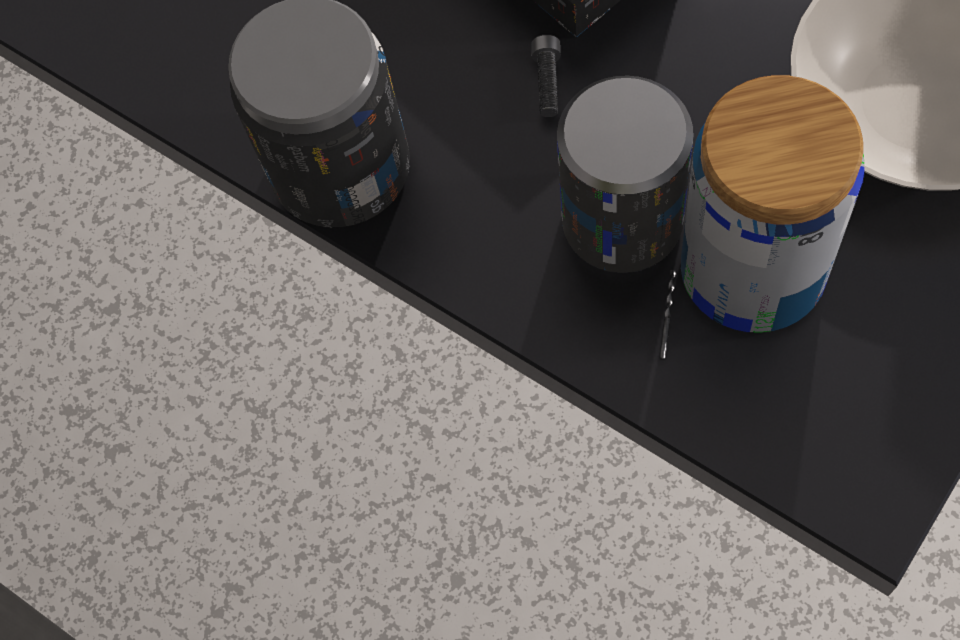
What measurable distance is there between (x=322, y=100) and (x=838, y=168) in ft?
0.904

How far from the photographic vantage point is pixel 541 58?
90.1 centimetres

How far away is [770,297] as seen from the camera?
778mm

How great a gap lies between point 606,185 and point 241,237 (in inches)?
40.68

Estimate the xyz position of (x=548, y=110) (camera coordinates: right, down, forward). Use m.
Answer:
(0.043, -0.132, 0.887)

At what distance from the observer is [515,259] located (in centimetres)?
86.3

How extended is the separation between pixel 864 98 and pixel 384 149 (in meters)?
0.303

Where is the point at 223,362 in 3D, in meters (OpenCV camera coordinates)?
(-0.302, 0.050, 1.663)

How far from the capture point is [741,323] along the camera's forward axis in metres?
0.817

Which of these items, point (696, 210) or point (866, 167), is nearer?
point (696, 210)

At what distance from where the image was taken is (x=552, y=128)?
896 millimetres

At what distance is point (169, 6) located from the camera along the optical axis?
956mm

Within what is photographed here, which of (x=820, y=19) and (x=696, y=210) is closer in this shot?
(x=696, y=210)

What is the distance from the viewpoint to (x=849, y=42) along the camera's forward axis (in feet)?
2.914

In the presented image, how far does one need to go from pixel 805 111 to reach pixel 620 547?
901mm

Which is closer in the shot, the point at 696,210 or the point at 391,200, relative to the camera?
the point at 696,210

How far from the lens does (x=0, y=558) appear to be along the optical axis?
5.225 feet
